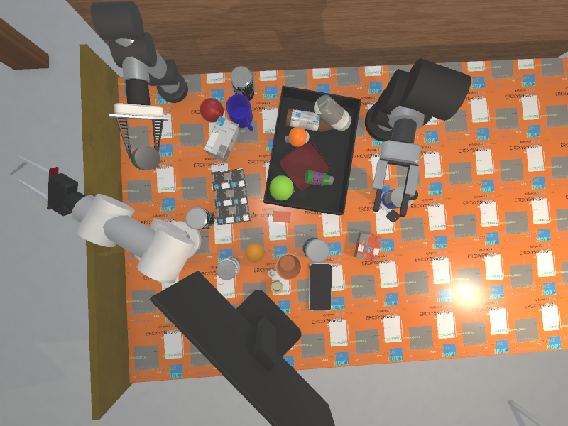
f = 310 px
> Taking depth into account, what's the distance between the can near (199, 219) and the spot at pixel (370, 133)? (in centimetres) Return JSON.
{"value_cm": 63.4}
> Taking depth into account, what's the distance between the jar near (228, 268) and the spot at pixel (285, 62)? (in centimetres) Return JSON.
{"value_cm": 83.0}
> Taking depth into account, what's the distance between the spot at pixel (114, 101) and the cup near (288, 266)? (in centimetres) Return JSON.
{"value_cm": 79.9}
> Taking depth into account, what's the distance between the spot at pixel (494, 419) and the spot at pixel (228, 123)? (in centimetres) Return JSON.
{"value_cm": 208.4}
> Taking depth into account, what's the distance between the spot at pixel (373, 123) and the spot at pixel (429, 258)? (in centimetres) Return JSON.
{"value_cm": 49.8}
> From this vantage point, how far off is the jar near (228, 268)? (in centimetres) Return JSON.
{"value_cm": 92.7}
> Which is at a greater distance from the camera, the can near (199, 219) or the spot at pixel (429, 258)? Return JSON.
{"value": "spot at pixel (429, 258)"}
